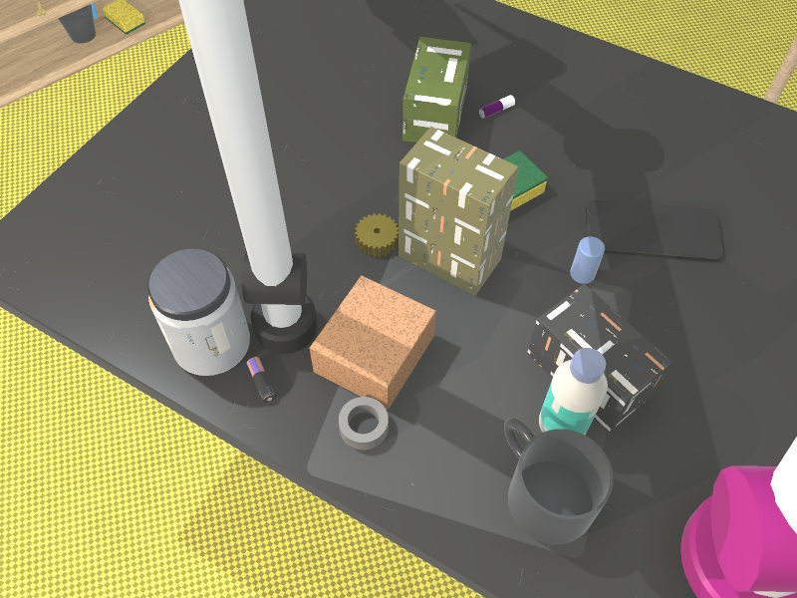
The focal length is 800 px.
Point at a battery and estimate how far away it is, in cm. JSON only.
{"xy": [261, 379], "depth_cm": 83.7}
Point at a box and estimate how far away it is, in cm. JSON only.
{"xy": [608, 336], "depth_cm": 79.9}
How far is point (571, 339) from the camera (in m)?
0.80
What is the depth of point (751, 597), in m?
0.70
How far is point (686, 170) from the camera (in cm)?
102.0
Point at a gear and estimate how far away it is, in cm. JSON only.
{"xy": [377, 235], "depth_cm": 93.7}
